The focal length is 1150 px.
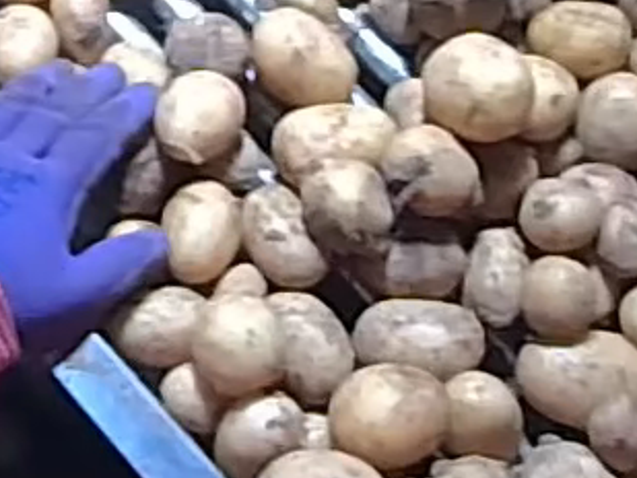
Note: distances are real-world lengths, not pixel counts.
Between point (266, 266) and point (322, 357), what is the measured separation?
2.00 inches

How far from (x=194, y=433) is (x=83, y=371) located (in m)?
0.058

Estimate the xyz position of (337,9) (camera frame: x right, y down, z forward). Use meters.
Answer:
(0.009, -0.118, 0.590)

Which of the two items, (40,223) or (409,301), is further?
(409,301)

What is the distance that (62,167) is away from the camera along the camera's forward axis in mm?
490

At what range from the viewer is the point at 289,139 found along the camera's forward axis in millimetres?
543

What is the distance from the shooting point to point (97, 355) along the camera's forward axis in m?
0.493

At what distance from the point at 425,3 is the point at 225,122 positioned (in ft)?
0.370

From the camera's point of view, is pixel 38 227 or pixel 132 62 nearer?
pixel 38 227

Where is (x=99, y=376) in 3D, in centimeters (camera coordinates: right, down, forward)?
(-9.4, 5.9, 49.1)

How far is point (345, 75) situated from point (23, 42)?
155 mm

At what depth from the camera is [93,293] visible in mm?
483

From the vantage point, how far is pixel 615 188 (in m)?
0.554

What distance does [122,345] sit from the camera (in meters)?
0.510

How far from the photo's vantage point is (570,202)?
52.2cm

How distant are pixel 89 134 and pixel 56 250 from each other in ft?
0.184

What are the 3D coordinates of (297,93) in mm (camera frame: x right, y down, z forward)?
(-10, -70, 555)

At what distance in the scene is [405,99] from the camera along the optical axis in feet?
1.866

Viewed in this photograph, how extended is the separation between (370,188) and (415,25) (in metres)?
0.109

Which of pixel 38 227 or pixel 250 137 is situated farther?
pixel 250 137

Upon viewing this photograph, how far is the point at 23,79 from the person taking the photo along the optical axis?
0.524 m
